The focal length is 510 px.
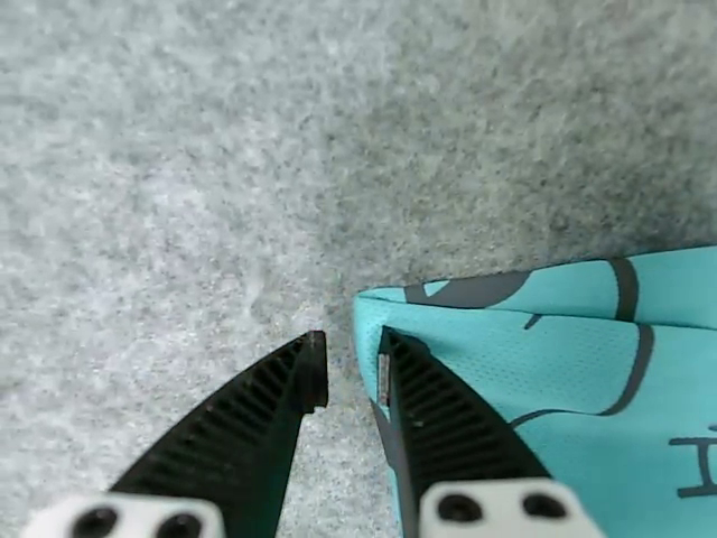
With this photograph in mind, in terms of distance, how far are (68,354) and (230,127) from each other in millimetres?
77

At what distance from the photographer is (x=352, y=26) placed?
0.335 feet

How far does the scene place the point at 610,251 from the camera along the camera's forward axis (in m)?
0.123

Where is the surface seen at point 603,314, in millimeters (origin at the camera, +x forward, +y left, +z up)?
(119, -60, -12)

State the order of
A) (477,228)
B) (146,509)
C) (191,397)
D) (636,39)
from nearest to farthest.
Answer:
(146,509) < (636,39) < (477,228) < (191,397)

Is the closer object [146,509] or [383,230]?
[146,509]

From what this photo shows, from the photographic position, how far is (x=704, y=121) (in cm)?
10.8

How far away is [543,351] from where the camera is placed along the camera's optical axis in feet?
0.399

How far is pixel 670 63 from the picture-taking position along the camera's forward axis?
10.3 cm

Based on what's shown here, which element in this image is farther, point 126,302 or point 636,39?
point 126,302

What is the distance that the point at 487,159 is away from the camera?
0.373 ft

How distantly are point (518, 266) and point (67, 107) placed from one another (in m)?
0.108

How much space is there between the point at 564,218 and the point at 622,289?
0.82 inches

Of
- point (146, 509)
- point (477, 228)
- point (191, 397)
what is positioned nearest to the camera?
point (146, 509)

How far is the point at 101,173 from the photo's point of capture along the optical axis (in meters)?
0.115

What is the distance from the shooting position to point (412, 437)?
0.295 ft

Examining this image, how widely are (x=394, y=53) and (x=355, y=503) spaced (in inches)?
5.24

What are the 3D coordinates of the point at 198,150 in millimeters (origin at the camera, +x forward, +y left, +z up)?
(113, 33, 25)

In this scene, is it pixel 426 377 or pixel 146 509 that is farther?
pixel 426 377

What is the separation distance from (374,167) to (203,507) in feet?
0.247

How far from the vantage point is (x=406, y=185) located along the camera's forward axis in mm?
117

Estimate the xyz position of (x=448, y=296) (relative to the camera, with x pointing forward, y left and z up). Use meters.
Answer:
(0.123, -0.025, -0.008)

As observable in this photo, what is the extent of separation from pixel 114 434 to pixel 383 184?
4.20 inches
